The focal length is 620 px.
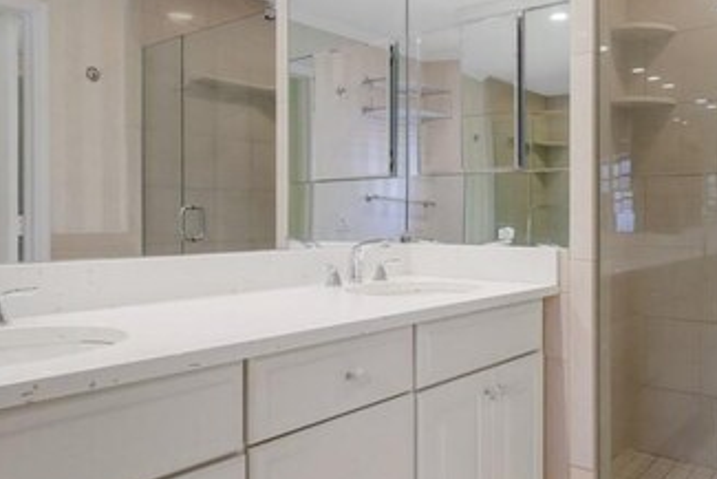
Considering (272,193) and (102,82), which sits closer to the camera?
(102,82)

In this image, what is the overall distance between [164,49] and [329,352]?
0.83 metres

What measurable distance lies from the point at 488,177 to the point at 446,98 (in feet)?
1.10

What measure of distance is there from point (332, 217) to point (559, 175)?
0.71 metres

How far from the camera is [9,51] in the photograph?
129cm

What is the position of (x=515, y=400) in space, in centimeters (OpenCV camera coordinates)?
(41, 41, 158)

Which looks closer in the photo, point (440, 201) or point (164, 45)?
point (164, 45)

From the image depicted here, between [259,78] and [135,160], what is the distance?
17.5 inches

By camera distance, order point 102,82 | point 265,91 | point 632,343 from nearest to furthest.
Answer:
point 102,82
point 265,91
point 632,343

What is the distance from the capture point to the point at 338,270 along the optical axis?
192cm

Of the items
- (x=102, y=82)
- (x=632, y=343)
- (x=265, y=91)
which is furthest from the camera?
(x=632, y=343)

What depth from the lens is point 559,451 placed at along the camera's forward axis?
173 centimetres

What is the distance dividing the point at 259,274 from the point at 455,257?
2.16 ft

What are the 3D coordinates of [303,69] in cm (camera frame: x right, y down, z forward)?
(-16, -51, 190)

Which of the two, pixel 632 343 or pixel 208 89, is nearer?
pixel 208 89

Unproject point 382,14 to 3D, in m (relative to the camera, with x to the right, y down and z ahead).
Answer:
(0.09, -0.77, 2.12)

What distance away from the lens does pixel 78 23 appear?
4.52 feet

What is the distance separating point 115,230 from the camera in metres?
1.43

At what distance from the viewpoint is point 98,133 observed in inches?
55.3

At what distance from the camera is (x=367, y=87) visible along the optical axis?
212 centimetres

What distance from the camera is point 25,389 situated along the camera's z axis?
0.75 metres

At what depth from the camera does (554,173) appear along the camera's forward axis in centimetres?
181

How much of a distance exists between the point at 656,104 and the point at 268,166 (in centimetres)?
140
